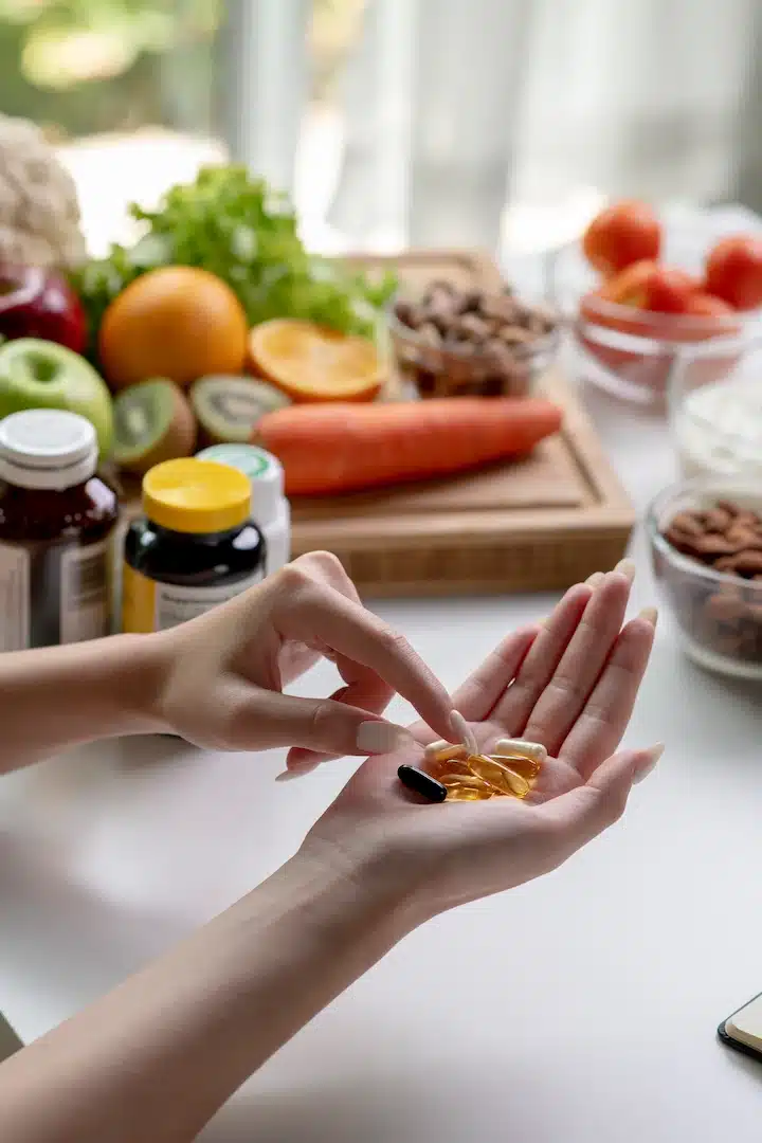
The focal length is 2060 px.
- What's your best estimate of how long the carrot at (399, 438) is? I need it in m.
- About 0.158 metres.
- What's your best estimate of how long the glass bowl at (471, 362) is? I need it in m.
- About 0.083 metres.
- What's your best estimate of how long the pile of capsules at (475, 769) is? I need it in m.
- About 0.059 metres.
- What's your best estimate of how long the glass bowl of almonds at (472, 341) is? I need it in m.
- About 0.092 metres.
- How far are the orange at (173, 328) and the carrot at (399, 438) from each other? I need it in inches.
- The distance is about 5.3 inches.
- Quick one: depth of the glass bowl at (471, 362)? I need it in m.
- 1.122 metres or so.
